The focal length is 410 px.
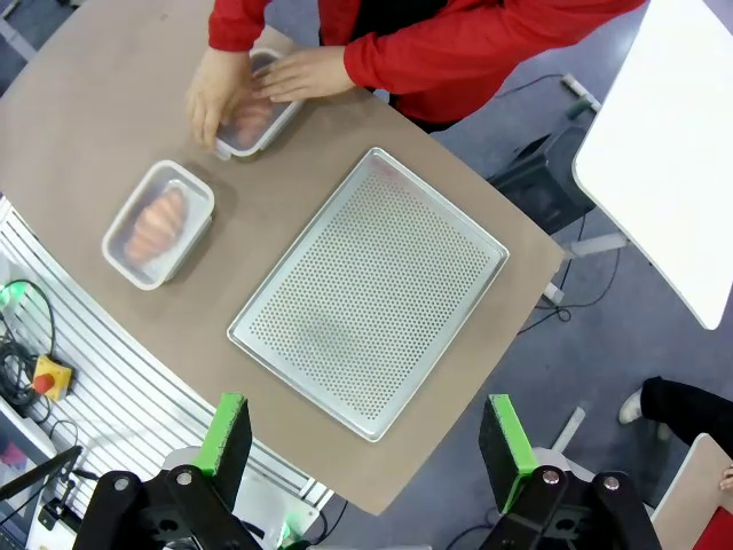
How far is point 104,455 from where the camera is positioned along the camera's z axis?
2.400 feet

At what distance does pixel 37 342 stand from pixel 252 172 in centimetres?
64.1

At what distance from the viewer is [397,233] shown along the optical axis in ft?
2.27

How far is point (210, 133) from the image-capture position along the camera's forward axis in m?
0.58

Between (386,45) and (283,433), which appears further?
(283,433)

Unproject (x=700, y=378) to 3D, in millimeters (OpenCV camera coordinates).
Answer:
(1862, 536, 1743)

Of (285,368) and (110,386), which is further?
(110,386)

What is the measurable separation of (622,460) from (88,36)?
2.57 m

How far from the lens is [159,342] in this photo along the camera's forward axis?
634mm

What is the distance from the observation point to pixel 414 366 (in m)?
0.68

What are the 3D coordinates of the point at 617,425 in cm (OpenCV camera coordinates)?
(120.6, 68.7, 166.5)

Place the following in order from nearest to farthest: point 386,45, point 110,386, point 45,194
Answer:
point 386,45 < point 45,194 < point 110,386

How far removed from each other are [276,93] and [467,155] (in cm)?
124.5

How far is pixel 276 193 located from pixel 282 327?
0.730 ft

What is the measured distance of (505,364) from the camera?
1618 millimetres

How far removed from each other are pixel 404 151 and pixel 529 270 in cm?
31.2

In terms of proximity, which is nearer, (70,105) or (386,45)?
(386,45)

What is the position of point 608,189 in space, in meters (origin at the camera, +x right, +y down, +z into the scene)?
(0.508, -0.196, 0.758)

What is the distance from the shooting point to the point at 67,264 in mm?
618

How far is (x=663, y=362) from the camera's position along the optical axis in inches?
67.49

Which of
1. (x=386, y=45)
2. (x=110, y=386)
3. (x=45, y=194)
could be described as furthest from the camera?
(x=110, y=386)

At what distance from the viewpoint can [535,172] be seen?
131.4 cm

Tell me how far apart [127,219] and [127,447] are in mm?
496
